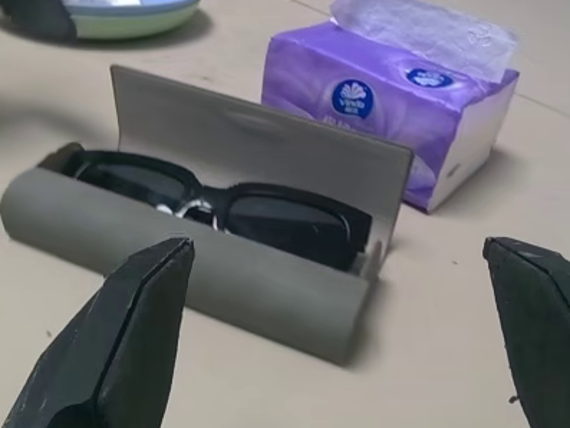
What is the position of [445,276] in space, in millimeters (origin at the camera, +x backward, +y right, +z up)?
(-259, 74, -29)

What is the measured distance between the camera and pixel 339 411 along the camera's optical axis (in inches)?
7.49

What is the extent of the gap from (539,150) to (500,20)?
0.383 meters

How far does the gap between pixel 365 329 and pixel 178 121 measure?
13.6 centimetres

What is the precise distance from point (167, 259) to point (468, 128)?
21.7cm

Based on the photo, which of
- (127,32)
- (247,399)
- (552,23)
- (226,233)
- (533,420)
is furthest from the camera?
(552,23)

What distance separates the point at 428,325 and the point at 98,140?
0.679 feet

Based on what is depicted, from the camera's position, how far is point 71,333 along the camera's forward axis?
0.089 m

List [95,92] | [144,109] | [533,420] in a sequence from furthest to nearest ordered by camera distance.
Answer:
[95,92] → [144,109] → [533,420]

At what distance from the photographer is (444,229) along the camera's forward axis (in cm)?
29.2

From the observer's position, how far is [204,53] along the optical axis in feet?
1.516

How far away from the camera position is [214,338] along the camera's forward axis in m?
0.209

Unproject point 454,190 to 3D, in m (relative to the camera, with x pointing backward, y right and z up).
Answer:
(-0.325, 0.098, 0.013)

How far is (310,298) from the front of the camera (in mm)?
201

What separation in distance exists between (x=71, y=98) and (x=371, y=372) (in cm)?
26.4

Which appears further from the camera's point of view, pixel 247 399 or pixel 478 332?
pixel 478 332

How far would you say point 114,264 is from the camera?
22.6 cm

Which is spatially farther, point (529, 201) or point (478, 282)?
point (529, 201)

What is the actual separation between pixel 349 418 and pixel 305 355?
29 millimetres

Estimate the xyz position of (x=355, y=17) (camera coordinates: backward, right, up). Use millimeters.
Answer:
(-336, 42, 117)

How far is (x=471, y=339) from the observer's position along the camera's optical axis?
227mm

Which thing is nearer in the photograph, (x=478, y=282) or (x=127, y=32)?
(x=478, y=282)

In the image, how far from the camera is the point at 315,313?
202 millimetres
